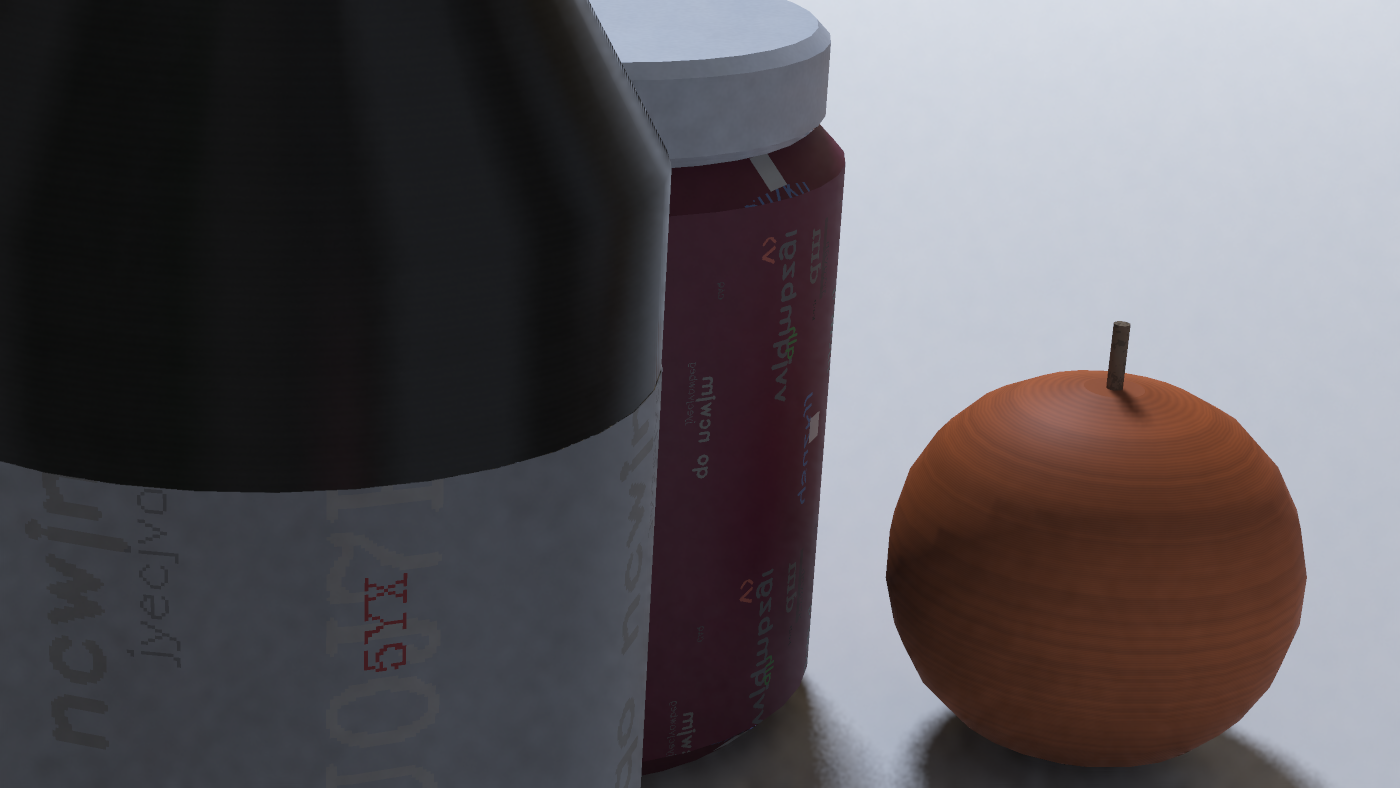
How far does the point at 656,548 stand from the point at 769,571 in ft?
0.077

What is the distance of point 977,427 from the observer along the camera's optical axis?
0.358 metres

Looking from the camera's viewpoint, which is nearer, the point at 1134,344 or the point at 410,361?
the point at 410,361

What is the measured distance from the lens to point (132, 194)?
171 millimetres

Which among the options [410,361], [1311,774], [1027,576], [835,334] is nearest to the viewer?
[410,361]

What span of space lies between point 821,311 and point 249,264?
7.51 inches

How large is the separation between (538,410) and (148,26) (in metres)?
0.041

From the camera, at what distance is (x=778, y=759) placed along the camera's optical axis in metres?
0.367

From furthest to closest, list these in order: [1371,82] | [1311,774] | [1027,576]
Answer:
[1371,82] → [1311,774] → [1027,576]

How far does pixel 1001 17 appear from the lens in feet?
3.200

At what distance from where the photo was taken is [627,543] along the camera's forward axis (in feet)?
0.657

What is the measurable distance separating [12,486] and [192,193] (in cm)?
2.7

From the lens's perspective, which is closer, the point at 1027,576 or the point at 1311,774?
the point at 1027,576

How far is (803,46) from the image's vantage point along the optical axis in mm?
340

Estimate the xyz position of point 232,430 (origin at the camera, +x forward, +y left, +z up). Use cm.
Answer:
(17.4, 3.4, -0.3)

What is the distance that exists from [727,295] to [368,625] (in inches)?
6.19

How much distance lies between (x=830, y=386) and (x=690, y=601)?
7.54 inches

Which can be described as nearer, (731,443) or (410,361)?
(410,361)

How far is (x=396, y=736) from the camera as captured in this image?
0.186 metres

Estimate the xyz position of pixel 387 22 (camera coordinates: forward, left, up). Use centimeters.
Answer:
(17.6, 2.3, 2.7)

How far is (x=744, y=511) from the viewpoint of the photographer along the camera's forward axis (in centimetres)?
34.8

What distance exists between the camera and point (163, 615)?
7.05 inches

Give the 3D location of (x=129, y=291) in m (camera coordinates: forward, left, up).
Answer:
(0.171, 0.041, 0.007)
